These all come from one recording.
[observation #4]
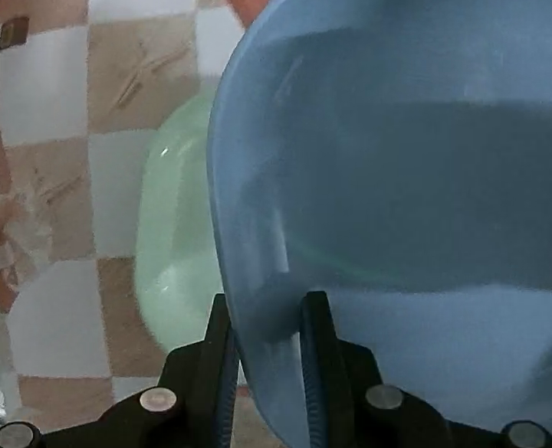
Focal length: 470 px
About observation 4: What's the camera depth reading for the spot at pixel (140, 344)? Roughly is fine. 23cm
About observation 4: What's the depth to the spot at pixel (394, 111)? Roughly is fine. 12cm
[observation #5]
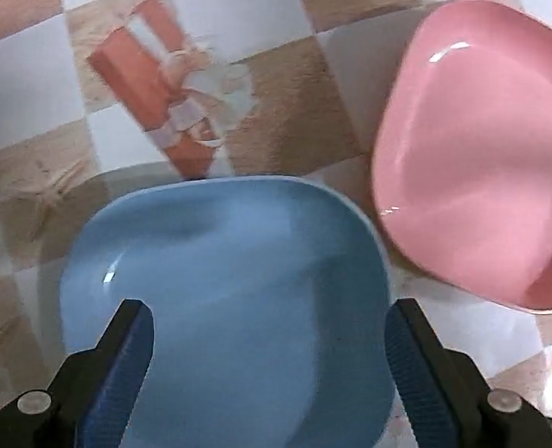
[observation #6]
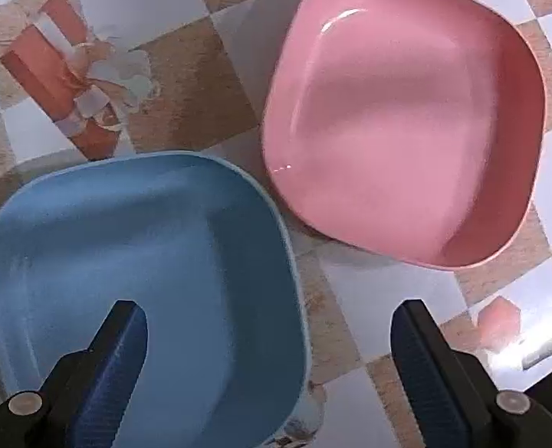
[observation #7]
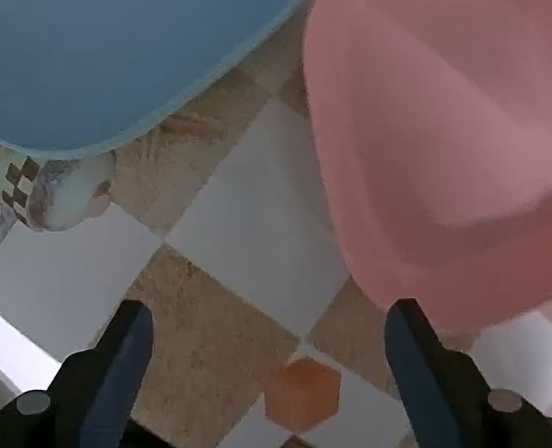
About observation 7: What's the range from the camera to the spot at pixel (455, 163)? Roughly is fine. 17cm
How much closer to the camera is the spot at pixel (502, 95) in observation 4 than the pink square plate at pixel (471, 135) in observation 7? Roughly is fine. 5cm
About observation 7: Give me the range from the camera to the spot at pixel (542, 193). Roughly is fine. 18cm
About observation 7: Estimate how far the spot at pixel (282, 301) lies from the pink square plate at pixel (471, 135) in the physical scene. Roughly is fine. 10cm
